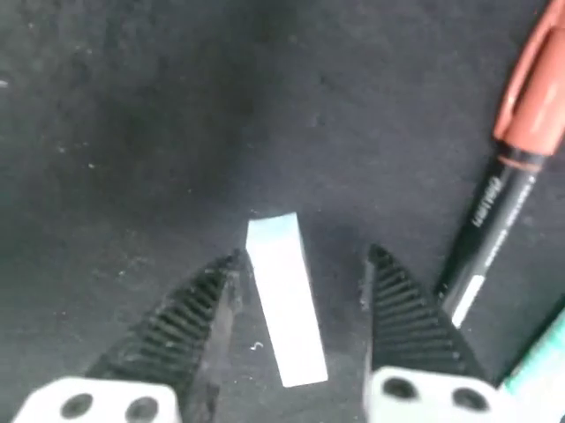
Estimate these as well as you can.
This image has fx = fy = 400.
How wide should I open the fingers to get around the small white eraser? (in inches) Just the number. 0.6
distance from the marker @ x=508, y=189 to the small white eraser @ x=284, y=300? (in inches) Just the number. 2.7
